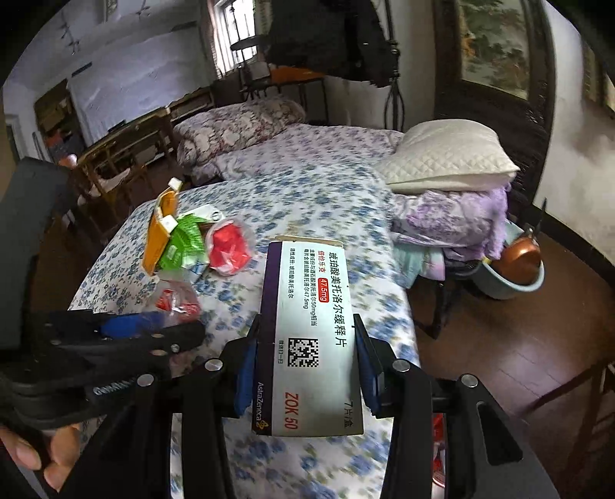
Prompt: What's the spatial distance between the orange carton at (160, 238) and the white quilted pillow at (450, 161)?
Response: 52.3 cm

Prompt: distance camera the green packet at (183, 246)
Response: 20.4 cm

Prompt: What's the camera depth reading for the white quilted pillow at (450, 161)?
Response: 40.0 cm

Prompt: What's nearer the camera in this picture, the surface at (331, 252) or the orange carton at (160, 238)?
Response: the surface at (331, 252)

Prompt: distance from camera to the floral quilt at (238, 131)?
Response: 115.4 cm

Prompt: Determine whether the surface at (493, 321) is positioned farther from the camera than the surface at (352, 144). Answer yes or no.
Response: no

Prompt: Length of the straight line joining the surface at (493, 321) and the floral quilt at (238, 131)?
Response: 151.0 cm

